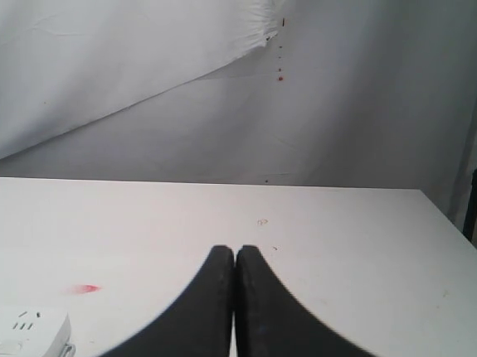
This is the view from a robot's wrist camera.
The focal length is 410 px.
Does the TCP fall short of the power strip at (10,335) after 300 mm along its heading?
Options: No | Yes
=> No
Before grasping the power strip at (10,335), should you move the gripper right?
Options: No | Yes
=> No
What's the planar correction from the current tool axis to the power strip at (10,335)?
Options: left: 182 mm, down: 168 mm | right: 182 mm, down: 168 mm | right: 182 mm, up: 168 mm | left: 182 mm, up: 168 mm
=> left: 182 mm, down: 168 mm
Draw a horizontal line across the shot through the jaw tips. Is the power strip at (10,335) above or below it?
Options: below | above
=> below
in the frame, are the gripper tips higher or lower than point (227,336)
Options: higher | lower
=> higher
